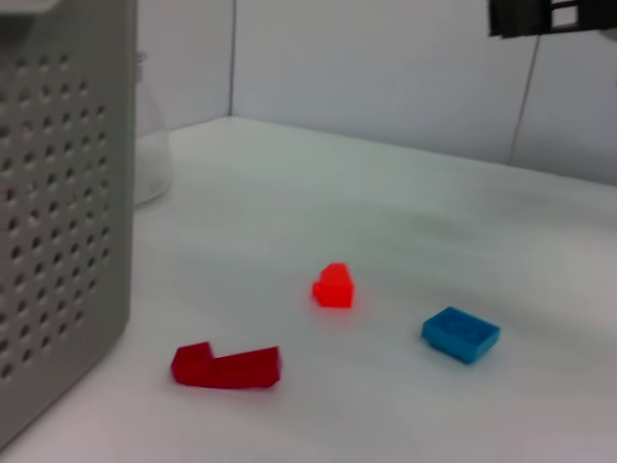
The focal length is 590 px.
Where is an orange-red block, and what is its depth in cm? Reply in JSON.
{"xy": [333, 285], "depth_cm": 34.9}
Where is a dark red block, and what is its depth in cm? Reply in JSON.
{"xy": [227, 366], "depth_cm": 27.0}
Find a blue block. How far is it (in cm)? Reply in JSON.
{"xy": [462, 333], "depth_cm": 31.5}
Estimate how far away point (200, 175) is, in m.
0.570
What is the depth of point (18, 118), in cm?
18.7
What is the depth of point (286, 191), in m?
0.553
